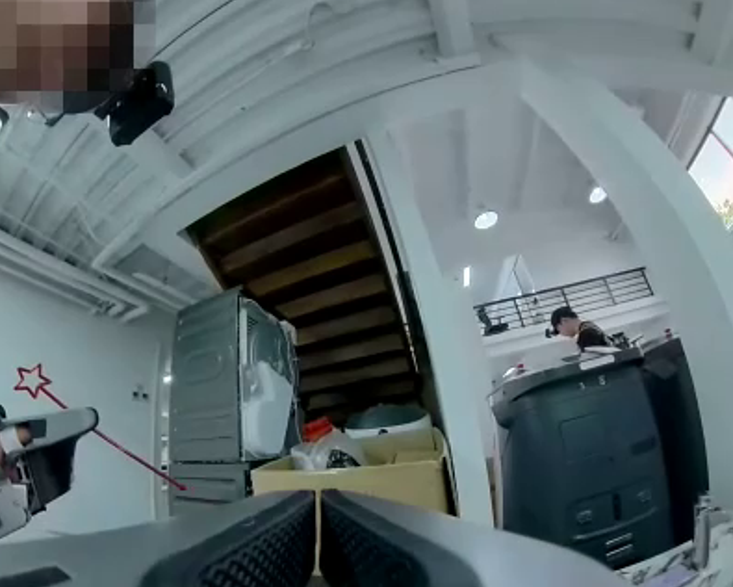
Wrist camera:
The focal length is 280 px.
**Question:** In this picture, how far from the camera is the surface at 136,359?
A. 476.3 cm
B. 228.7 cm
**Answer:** B

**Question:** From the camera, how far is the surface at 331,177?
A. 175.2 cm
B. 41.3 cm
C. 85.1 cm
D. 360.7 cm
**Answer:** A

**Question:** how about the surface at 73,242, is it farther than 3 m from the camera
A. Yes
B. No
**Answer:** B

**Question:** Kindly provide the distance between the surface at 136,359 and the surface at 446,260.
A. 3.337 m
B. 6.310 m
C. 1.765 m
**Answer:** B

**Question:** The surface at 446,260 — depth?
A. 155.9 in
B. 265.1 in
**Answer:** B

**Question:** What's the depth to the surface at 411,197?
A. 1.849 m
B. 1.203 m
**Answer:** B

